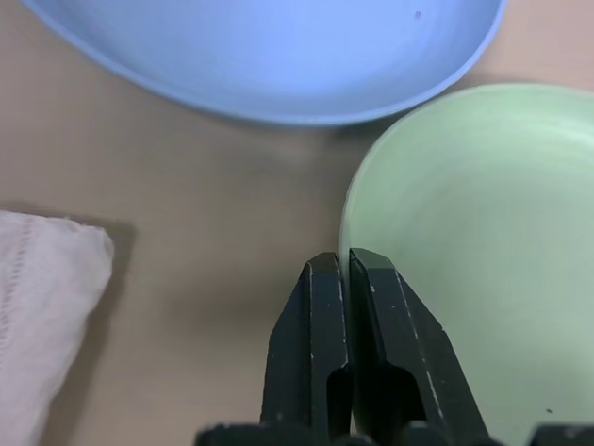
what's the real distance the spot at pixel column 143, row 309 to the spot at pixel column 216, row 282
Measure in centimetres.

2.3 cm

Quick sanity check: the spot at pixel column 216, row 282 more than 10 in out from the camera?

no

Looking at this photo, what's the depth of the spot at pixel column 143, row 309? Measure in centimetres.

11.1 cm

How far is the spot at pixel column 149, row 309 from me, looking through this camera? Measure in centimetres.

11.2 cm

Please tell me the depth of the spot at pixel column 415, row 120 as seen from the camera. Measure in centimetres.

12.6 cm

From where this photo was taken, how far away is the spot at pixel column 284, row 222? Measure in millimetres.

131 mm

